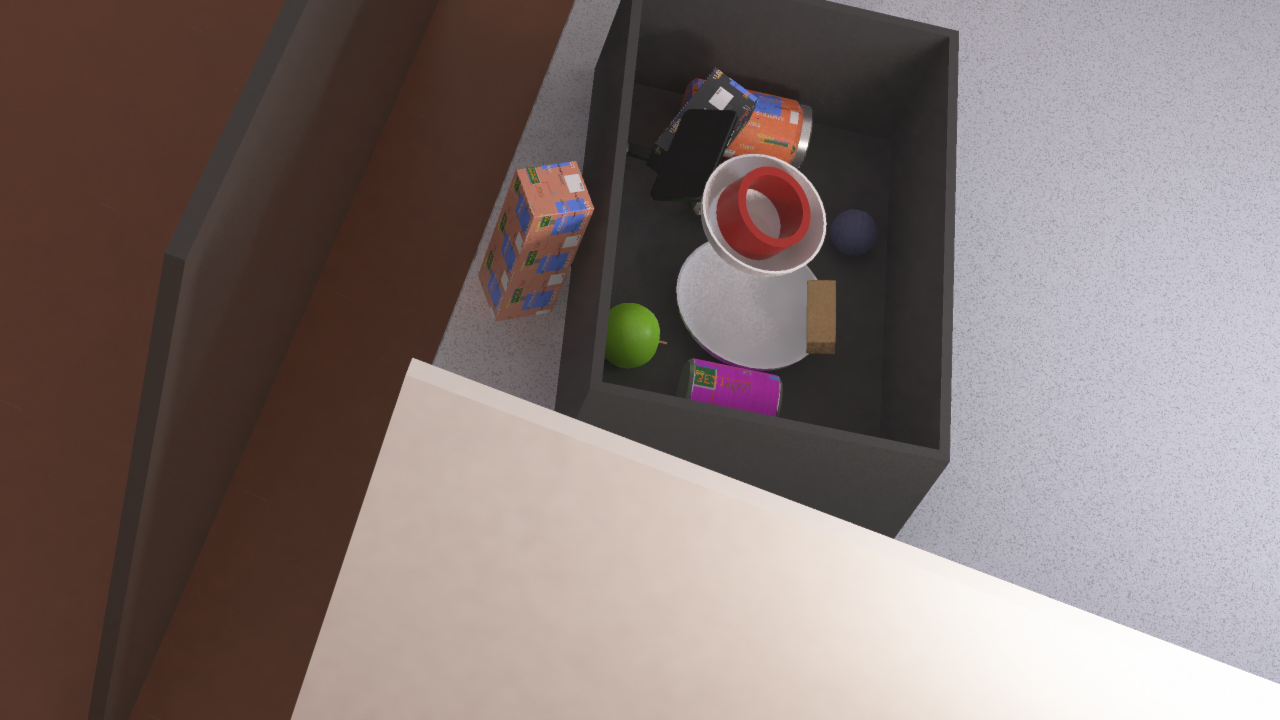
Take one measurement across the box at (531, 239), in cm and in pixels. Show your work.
True span ≈ 9.5 cm
Edge pixels: (495, 227), (574, 255)
Apparent span = √((574 − 495)² + (255 − 227)²) = 84 px
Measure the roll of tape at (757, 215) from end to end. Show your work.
True span ≈ 10.8 cm
Edge pixels: (724, 236), (802, 189)
Apparent span = √((802 − 724)² + (236 − 189)²) = 91 px
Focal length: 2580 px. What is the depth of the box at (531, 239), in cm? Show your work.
Distance from the camera = focal length × true span ÷ apparent span = 2580 × 9.5 ÷ 84 = 291.8 cm
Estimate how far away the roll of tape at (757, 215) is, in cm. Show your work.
Distance from the camera = focal length × true span ÷ apparent span = 2580 × 10.8 ÷ 91 = 306.2 cm
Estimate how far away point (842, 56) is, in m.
3.141
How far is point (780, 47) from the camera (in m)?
3.136
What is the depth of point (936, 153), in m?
3.043
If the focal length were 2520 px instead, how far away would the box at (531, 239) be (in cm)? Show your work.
Distance from the camera = focal length × true span ÷ apparent span = 2520 × 9.5 ÷ 84 = 285.0 cm
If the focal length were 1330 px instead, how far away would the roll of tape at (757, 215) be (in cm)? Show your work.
Distance from the camera = focal length × true span ÷ apparent span = 1330 × 10.8 ÷ 91 = 157.8 cm
